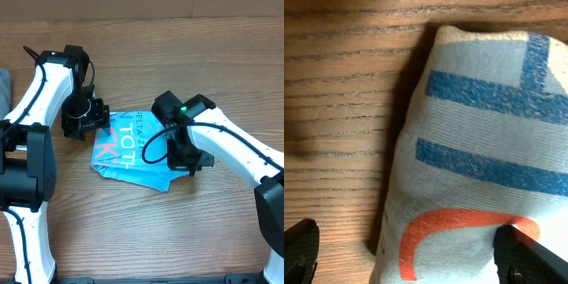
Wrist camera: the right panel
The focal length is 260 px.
Q: Up or down relative to the camera picture to get the arm pointing at the shirt at column 510, row 134?
A: up
Q: How far left/right must the TCP travel to sit in line with the shirt at column 510, row 134? In cm, please.
A: 3.4 cm to the right
Q: How far is the shirt at column 510, row 134 from me, looking through this camera? In cm, please.
A: 8.3 cm
